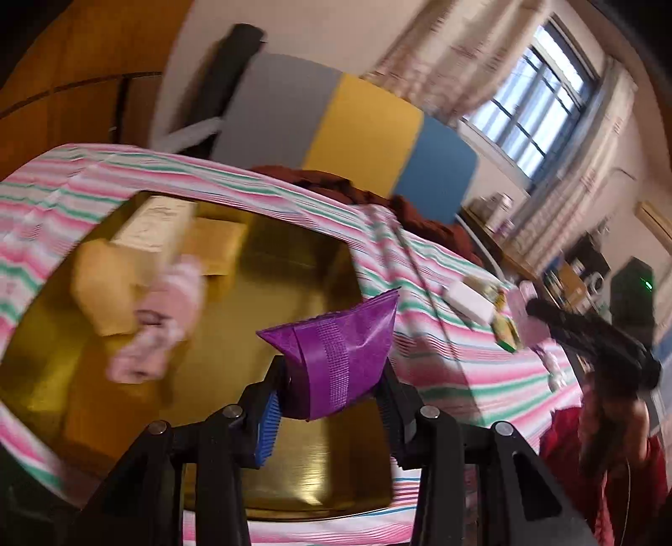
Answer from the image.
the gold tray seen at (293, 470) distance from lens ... 15.5 centimetres
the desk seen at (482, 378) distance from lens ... 31.6 centimetres
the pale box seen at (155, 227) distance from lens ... 19.6 centimetres
